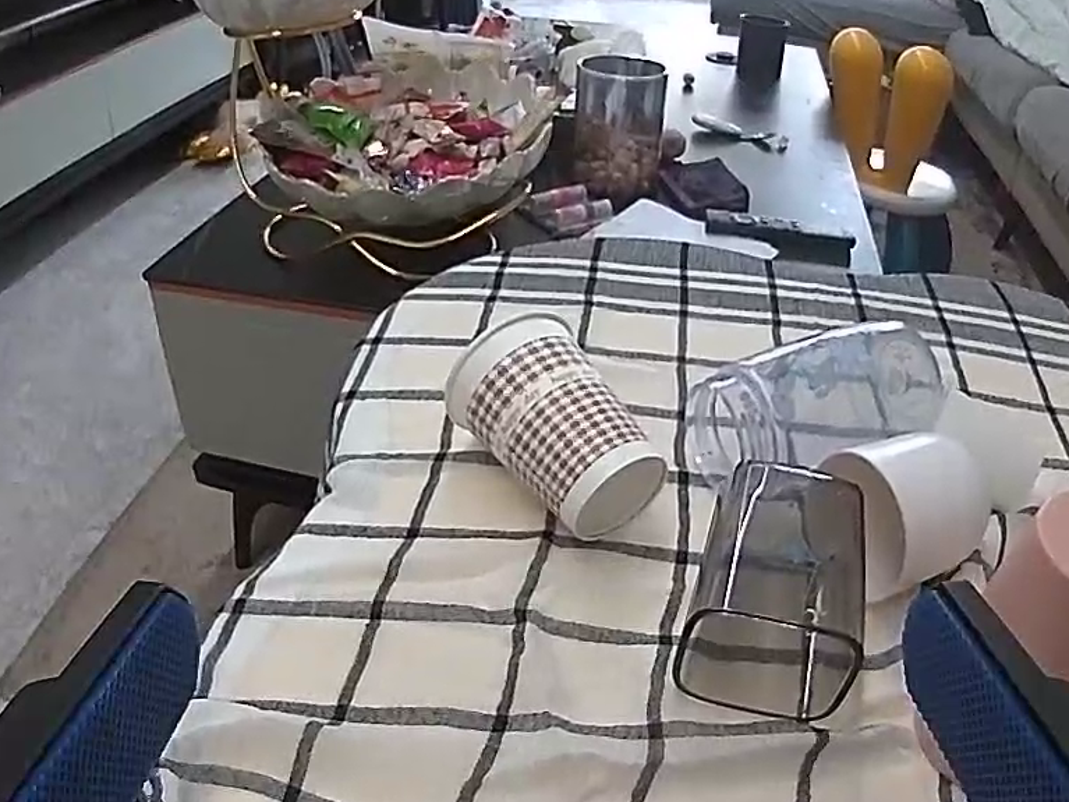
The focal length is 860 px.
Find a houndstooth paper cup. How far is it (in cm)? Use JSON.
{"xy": [552, 426], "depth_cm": 37.3}
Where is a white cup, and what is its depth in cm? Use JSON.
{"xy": [910, 509], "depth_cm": 32.5}
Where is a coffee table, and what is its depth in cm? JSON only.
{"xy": [266, 272], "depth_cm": 77.0}
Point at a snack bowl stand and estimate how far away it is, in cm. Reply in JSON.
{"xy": [399, 161], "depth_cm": 76.0}
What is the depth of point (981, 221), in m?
1.952
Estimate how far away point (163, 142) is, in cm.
217.2
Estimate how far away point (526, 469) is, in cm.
38.1
